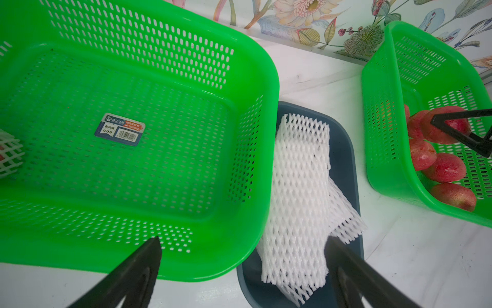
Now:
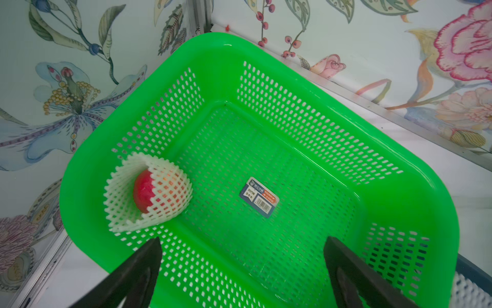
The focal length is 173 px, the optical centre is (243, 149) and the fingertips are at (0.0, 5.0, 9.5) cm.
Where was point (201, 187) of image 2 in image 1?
[39, 141]
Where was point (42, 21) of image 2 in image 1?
out of view
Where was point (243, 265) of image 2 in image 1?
[124, 199]
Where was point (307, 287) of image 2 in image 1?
[197, 192]
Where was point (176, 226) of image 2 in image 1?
[13, 192]
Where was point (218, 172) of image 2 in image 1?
[61, 120]
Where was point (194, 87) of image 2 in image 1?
out of view
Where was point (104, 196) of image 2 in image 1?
out of view
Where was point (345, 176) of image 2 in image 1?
[208, 85]
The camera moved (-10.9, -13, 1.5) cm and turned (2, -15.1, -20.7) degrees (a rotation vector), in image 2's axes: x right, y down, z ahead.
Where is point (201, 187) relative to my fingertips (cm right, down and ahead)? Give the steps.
Same point in image 1: (39, 141)
Lens distortion: small
Corrected for the turn = (39, 141) rotated by (-2, 15.1, 20.7) degrees = (134, 99)
Disparity in y = 99 − 187 = -88 px
Pixels from centre = 99 − 149 = -50 px
Depth = (focal length × move down − pixels from centre × move ahead) / disparity = (173 × (-13) − (-50) × 1.5) / (-88) = (-2249 − (-75)) / (-88) = -2174 / (-88) = 24.7 cm
Right of the camera ≈ -6.0 cm
Down from the camera ≈ 5.1 cm
Offset = (right, down, depth) − fingertips = (-6.0, 5.1, 24.7) − (0.0, 5.0, 9.5) = (-6.0, 0.1, 15.2) cm
Between the fingers? no
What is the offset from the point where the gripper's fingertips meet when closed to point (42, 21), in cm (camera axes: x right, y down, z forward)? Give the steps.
Same point in image 1: out of view, so can't triangulate
Estimated depth ≈ 15.7 cm
Right of the camera ≈ -18.4 cm
Down from the camera ≈ -11.0 cm
Offset = (right, down, depth) − fingertips = (-18.4, -11.0, 15.7) − (0.0, 5.0, 9.5) = (-18.4, -16.0, 6.2) cm
Between the fingers? no
